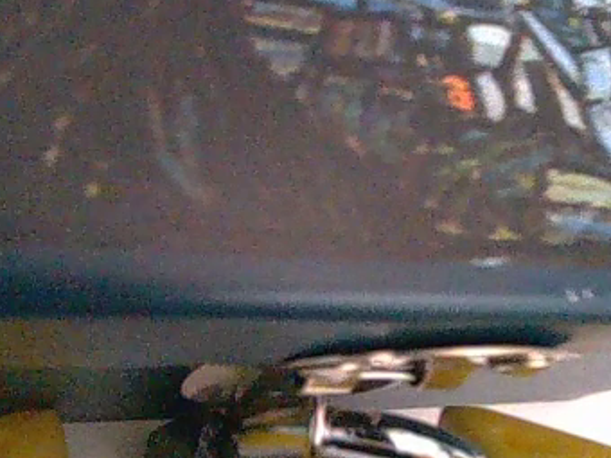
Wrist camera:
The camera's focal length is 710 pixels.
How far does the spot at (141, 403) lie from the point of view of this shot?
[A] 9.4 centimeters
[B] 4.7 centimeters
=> A
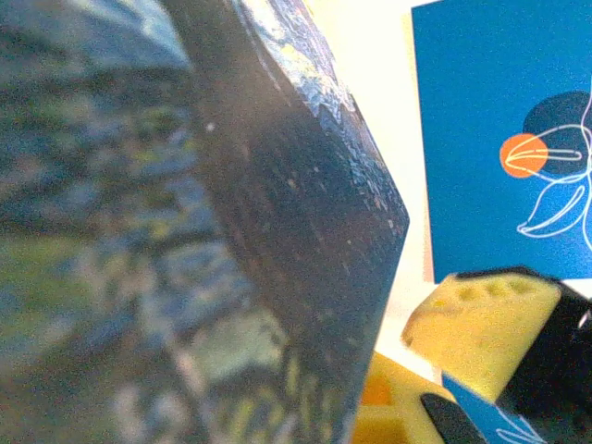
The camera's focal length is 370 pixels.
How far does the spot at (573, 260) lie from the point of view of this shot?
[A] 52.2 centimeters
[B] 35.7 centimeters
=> A
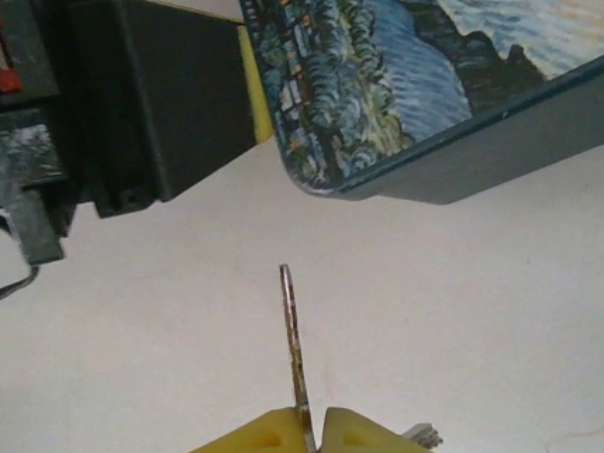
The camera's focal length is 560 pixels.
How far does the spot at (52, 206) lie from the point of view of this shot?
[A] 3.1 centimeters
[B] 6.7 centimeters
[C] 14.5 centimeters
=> C
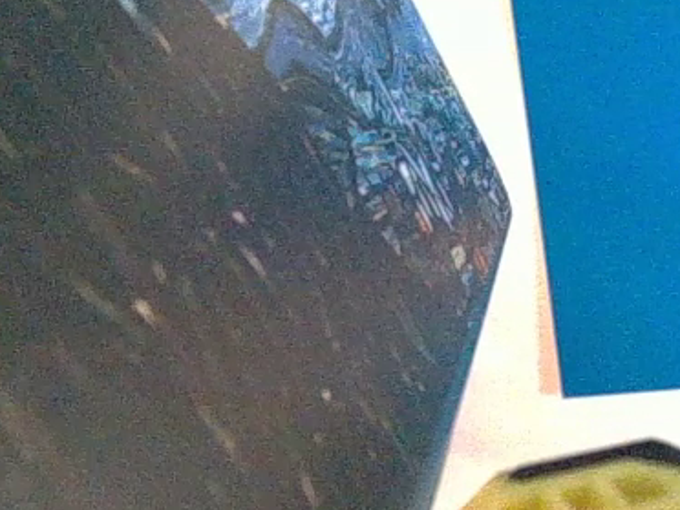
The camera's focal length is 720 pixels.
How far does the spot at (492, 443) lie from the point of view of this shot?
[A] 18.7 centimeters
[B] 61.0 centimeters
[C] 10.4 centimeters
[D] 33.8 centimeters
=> B
